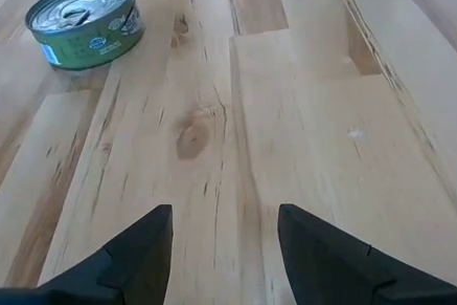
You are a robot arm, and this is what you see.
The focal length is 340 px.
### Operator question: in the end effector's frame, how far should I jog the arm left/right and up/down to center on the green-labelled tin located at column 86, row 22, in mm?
It's 89 mm to the left and 67 mm up in the gripper's frame.

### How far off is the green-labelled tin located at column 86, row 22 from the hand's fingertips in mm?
Estimated at 192 mm.

